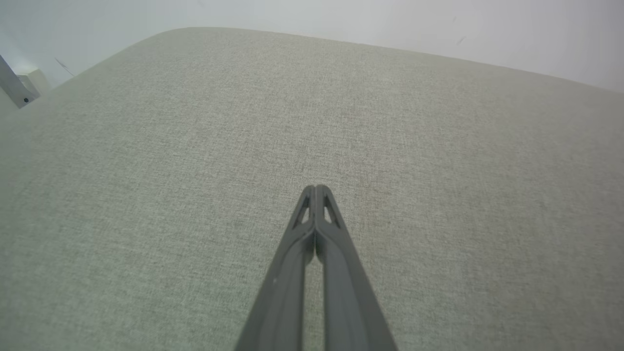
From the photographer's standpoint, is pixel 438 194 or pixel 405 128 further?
pixel 405 128

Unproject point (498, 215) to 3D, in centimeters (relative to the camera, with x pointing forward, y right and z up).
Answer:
(16.7, 13.3, -2.1)

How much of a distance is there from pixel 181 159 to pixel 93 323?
0.113 meters

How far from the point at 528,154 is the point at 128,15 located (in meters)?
0.819

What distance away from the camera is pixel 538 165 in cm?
19.9

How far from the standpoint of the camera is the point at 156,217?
15.1 cm

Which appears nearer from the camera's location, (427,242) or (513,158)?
(427,242)

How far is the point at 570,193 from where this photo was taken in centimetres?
18.3

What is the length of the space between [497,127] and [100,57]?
89.9 centimetres

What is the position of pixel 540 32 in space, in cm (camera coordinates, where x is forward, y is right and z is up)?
(49.2, 50.4, 34.0)

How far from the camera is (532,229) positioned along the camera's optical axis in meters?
0.163

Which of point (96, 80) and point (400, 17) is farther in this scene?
point (400, 17)

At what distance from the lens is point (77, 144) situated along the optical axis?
0.185 metres

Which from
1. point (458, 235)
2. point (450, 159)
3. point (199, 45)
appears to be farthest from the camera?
point (199, 45)

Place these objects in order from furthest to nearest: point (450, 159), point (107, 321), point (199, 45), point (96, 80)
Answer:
point (199, 45) > point (96, 80) > point (450, 159) > point (107, 321)

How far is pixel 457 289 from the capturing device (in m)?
0.138

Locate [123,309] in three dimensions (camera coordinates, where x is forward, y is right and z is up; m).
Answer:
(0.124, -0.104, -0.067)

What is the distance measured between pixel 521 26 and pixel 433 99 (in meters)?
0.478

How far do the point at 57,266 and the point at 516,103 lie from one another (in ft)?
1.428

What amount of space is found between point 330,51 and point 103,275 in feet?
1.147

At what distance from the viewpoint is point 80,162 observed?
0.570ft

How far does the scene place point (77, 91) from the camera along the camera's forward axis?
0.237 metres

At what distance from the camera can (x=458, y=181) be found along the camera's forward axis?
0.183 meters
